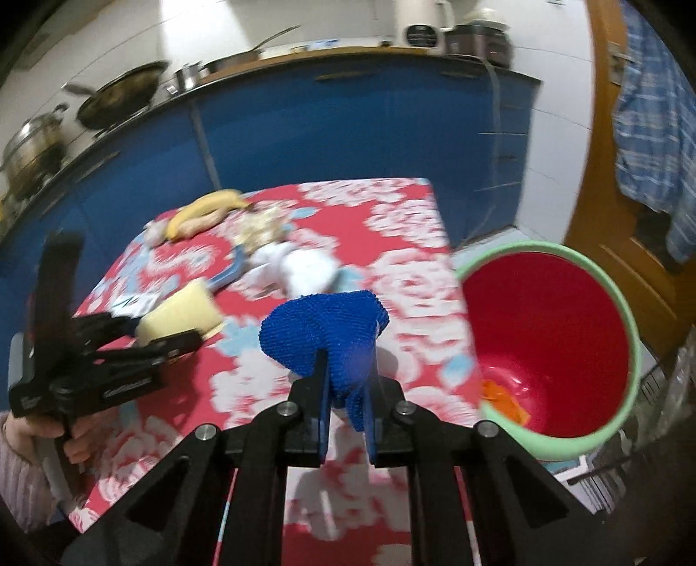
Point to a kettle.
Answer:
[417,19]

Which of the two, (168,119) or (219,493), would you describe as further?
(168,119)

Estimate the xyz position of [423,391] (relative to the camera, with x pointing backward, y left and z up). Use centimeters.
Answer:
(-16.0, -5.1, -6.7)

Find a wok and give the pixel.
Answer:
(117, 98)

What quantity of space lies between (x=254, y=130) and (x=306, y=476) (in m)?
0.65

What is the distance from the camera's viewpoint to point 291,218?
34.9 cm

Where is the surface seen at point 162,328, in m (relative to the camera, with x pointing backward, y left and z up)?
(-0.196, 0.163, -0.035)

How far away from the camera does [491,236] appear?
3.725ft

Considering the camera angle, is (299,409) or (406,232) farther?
(406,232)

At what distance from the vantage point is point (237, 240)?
287 millimetres

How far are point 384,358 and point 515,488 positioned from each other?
138 mm

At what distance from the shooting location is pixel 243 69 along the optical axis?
1.306ft

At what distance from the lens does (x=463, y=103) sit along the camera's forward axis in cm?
65.3

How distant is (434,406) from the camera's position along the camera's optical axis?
150 millimetres

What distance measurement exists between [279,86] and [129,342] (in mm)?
593

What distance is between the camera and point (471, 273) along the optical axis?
27.6 centimetres

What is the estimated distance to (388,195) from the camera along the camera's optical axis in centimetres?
36.7

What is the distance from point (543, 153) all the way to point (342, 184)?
1058mm

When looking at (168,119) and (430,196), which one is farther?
(168,119)
